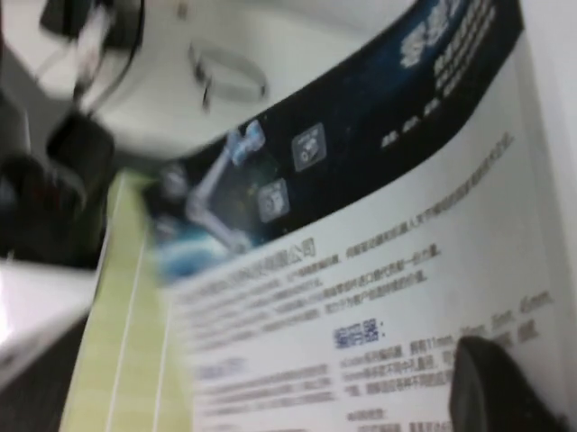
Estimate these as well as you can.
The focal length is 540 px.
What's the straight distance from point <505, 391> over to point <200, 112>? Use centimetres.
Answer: Best guess: 70.8 cm.
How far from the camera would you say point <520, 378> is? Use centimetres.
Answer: Close to 9.4 cm.
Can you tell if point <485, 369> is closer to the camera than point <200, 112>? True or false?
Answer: true
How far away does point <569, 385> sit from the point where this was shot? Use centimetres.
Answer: Approximately 9.3 cm.
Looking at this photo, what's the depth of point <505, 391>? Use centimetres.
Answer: 9.0 cm.
